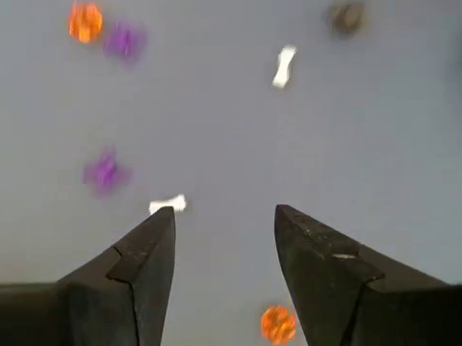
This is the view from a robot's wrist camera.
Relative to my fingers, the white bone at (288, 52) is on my right.
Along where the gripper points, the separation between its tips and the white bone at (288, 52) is 13.8 cm.
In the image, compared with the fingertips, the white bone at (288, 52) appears higher.
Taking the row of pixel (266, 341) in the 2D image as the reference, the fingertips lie above it.
